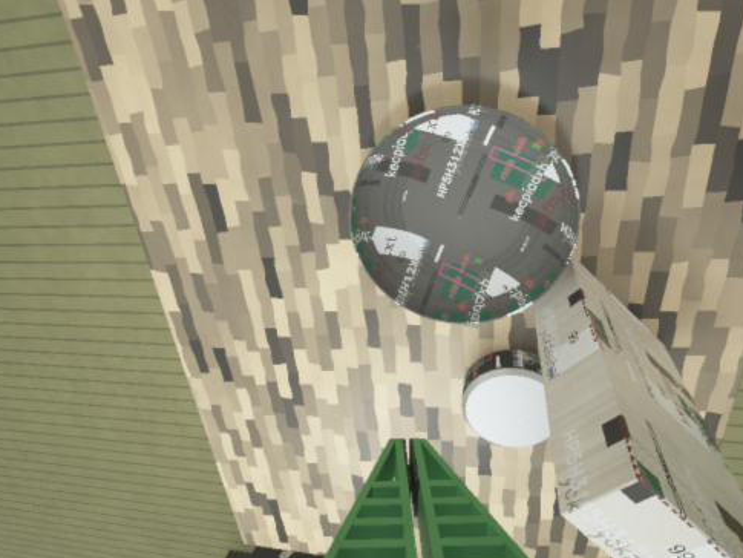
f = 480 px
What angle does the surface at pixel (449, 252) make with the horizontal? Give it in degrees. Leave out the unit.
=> 0
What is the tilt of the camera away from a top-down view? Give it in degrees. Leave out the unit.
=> 30
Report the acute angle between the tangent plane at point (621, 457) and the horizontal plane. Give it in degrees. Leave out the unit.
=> 90
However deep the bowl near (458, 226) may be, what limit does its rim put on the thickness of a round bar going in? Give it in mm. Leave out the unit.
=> 153
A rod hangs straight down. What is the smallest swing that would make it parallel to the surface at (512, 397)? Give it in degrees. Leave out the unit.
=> 90
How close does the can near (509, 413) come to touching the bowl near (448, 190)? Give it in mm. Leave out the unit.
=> 52
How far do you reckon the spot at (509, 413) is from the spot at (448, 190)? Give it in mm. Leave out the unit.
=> 191
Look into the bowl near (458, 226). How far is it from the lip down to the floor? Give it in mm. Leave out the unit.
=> 39
